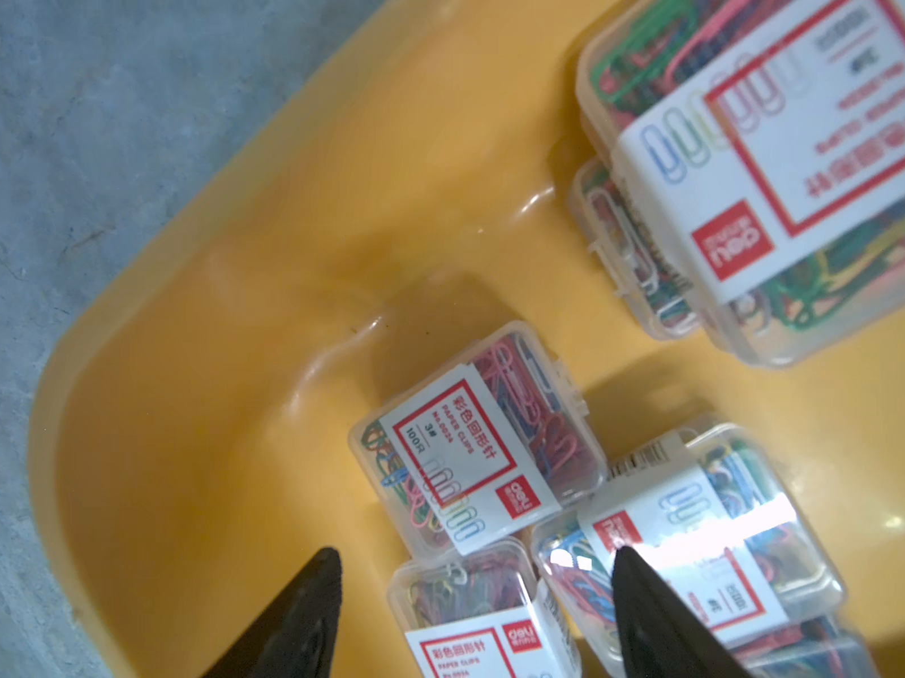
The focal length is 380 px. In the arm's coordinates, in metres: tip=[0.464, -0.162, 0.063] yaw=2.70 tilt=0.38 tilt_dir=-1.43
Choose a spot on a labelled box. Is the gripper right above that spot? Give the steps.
Labelled box: at (468, 598)
Going straight down, the gripper lands at: (491, 506)
Offset right in the image ≈ -0.008 m
Offset up in the image ≈ -0.032 m
Image right, in the arm's axes = (cos(yaw), sin(yaw)) = (cos(2.70), sin(2.70)) = (-0.904, 0.427)
Image up, in the arm's axes = (-sin(yaw), cos(yaw)) = (-0.427, -0.904)
Move = offset right × image right + offset up × image up = -0.008 × (-0.904, 0.427) + (-0.032) × (-0.427, -0.904) = (0.021, 0.026) m
Target = tip + move = (0.464, -0.162) + (0.021, 0.026) = (0.485, -0.136) m
Distance to move = √(0.021² + 0.026²) = 0.033 m
Lined up (within 0.02 m)? 0.033 ≥ 0.02, so no
